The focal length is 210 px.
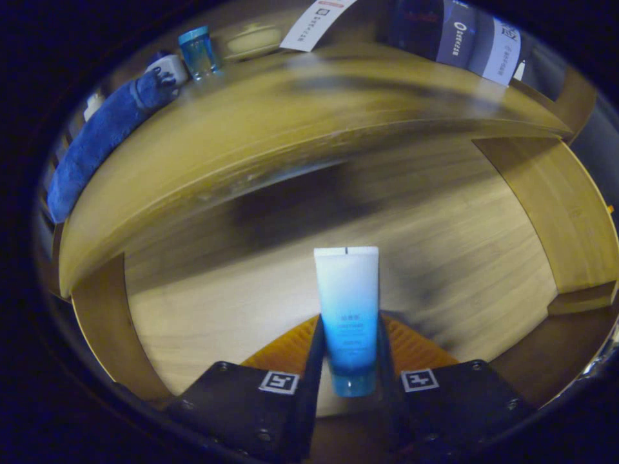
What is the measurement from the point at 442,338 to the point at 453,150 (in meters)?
0.233

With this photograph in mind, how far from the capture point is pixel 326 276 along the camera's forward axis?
0.123 m

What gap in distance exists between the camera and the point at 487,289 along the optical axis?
130 mm

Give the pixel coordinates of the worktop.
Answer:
[296,122]

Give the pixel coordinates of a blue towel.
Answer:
[100, 138]

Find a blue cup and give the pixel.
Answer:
[198,53]

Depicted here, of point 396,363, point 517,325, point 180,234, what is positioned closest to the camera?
point 396,363

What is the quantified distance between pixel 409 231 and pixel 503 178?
0.498 ft

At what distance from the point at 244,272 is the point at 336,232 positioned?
0.093m

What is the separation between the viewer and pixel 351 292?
0.121m

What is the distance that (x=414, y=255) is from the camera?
15.8 cm

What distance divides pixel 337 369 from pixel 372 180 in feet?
0.625

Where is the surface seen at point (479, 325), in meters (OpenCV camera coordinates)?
(0.142, 0.094, 0.120)

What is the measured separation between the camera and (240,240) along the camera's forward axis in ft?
0.643

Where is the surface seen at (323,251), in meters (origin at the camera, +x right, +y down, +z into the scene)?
(0.008, 0.013, 0.122)

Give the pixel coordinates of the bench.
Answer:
[244, 142]

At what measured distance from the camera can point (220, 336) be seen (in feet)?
0.541

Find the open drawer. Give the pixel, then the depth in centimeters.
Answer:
(206, 322), 17.2 centimeters

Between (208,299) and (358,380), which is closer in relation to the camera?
(358,380)

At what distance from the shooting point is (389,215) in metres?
0.176

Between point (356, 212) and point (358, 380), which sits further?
point (356, 212)

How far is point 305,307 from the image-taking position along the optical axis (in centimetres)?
16.1

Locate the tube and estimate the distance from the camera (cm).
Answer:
(346, 316), 12.1 cm
